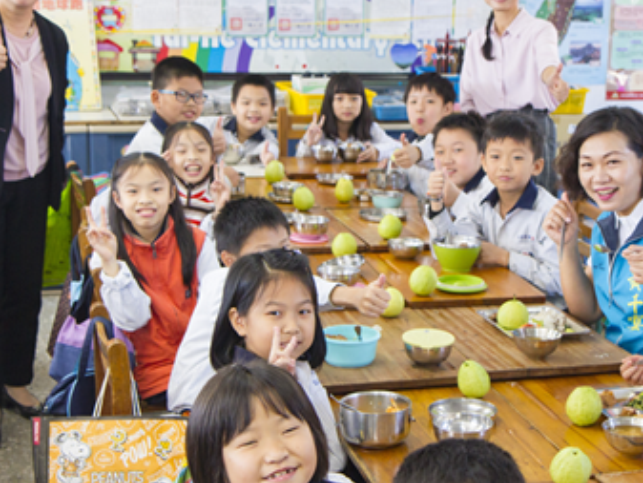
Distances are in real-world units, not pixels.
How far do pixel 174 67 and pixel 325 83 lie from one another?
135cm

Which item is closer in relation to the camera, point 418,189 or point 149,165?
point 149,165

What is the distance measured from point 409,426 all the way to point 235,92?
3064mm

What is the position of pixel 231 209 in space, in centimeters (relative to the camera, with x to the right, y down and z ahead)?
(-22, -8, 258)

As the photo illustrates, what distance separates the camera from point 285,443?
4.98 ft

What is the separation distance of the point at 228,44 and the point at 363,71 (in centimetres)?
79

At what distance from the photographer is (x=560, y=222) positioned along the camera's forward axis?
8.95 feet

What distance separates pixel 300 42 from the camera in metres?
5.79

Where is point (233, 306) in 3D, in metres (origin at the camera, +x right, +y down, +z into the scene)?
(-0.17, 0.13, 2.03)

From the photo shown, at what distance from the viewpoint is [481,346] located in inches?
93.1

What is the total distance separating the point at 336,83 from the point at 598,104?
2180mm

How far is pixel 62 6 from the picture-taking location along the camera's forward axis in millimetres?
5402

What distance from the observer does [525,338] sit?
2.25m

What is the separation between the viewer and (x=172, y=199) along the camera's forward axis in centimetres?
290

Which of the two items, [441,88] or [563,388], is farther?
[441,88]

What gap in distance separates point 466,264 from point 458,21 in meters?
3.22

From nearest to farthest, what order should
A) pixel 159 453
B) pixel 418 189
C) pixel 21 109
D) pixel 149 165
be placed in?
pixel 159 453 → pixel 149 165 → pixel 21 109 → pixel 418 189

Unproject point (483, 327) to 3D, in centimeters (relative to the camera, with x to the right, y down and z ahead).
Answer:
(41, 22, 252)

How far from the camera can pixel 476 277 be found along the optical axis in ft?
9.60

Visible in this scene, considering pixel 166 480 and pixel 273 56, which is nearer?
pixel 166 480

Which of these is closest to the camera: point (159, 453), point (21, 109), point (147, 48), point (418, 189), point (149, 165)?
point (159, 453)

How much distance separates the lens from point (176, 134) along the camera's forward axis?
360 centimetres

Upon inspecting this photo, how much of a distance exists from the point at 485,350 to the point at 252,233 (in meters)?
0.63
